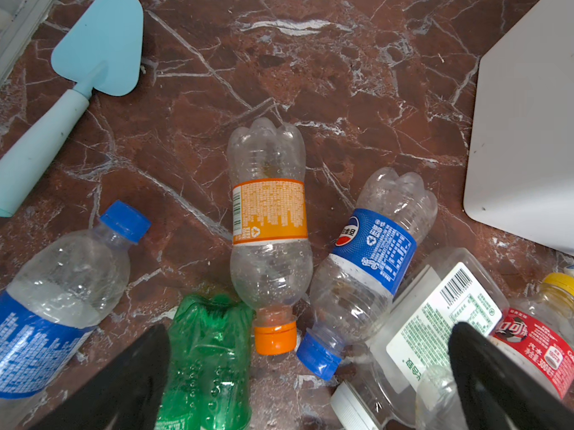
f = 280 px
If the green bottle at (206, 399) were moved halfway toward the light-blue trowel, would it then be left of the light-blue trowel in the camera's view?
no

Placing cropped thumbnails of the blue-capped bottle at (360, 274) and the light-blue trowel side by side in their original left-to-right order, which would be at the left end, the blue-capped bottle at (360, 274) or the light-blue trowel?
the light-blue trowel

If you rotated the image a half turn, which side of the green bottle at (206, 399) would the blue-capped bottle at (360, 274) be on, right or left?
left

